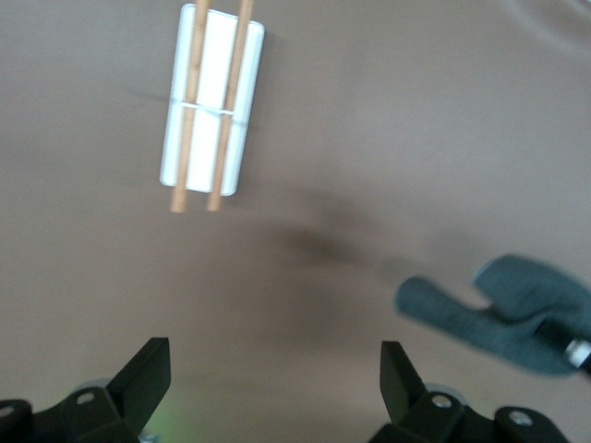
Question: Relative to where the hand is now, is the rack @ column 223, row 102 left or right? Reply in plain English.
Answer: Easy: left.

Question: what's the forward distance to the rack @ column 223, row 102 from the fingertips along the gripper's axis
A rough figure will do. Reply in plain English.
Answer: 279 millimetres more.

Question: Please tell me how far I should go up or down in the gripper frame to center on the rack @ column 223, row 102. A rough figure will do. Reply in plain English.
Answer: Should be 185 millimetres up.

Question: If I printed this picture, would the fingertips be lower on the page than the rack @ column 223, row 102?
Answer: Yes.

